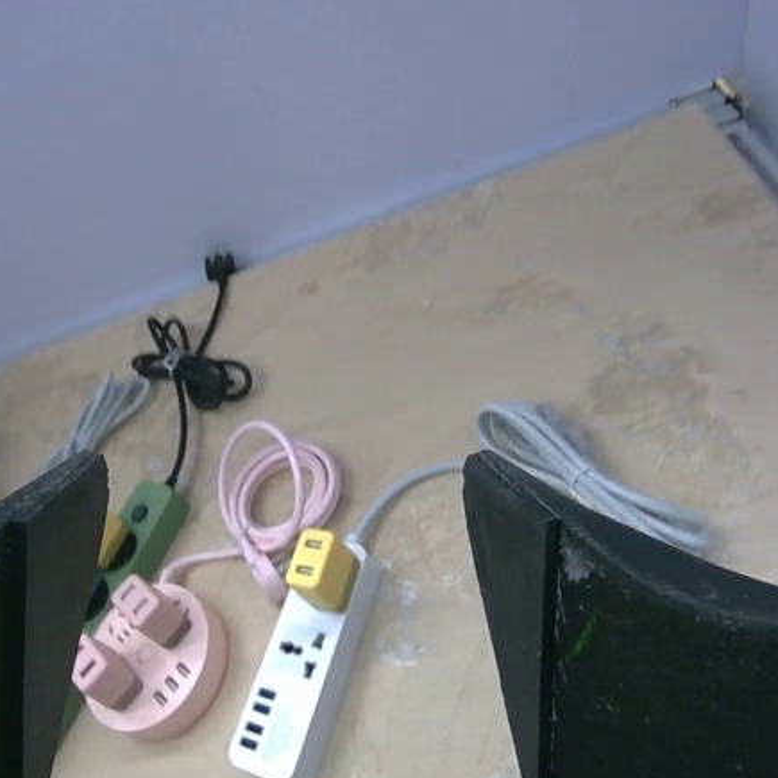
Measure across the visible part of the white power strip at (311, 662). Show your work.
Real size ≈ 5.7 cm
Edges: (269, 647), (350, 676)
Size in pixels = sqrt((350 - 269)^2 + (676 - 647)^2) = 86 px
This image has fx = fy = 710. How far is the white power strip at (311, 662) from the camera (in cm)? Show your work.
Depth = focal length * real size / size in pixels = 710 * 5.7 / 86 = 47.1 cm
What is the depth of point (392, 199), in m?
0.77
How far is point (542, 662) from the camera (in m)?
0.10
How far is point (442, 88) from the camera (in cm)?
68.1
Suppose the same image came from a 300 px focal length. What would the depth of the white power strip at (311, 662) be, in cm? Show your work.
Depth = focal length * real size / size in pixels = 300 * 5.7 / 86 = 19.9 cm
